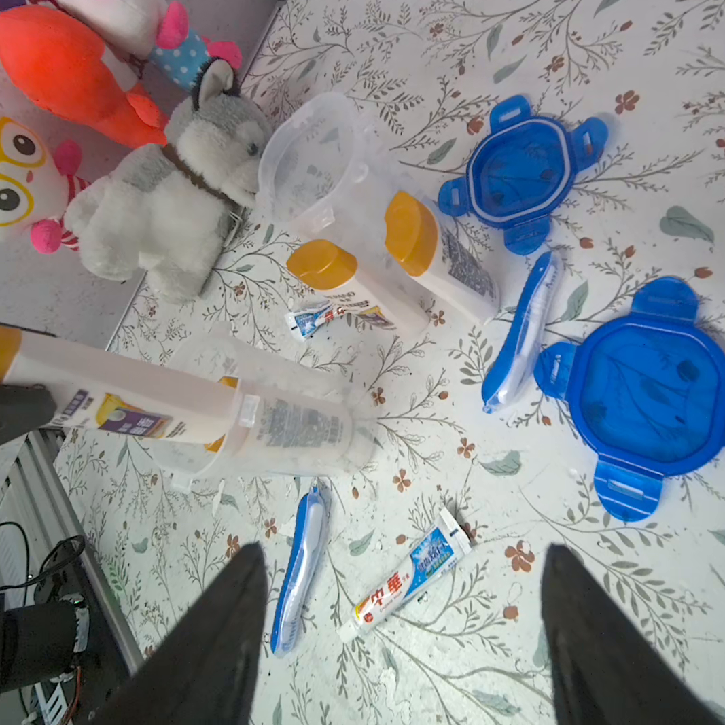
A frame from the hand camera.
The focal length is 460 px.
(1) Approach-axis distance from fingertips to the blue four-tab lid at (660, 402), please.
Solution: approx. 15.0 cm
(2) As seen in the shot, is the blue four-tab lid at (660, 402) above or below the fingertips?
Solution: above
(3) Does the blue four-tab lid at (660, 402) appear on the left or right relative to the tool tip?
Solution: right
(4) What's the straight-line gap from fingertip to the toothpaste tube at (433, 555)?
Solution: approx. 22.6 cm
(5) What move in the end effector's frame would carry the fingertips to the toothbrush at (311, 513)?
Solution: left by 7.3 cm, down by 19.6 cm, forward by 18.6 cm
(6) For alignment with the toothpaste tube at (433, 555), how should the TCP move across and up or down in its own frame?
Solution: right by 1.8 cm, down by 17.7 cm
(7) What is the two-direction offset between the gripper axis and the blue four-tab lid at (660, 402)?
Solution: right by 14.5 cm, down by 7.0 cm
